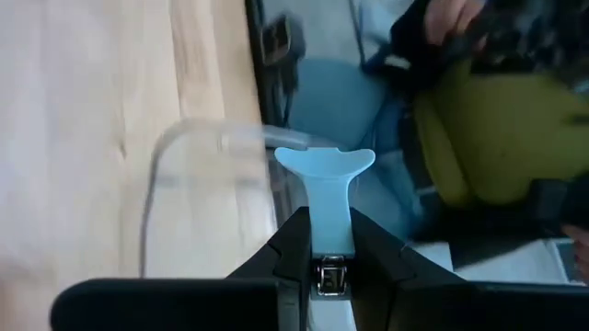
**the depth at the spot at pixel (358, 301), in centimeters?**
About 8.1 centimeters.

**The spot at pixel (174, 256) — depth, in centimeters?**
About 24.6 centimeters.

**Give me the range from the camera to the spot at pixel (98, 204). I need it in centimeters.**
About 21.8 centimeters.

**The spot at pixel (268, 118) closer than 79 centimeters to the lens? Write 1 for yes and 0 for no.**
1

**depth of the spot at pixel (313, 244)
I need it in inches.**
About 3.3 inches.

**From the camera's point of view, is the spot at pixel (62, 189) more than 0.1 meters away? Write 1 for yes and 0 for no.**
1

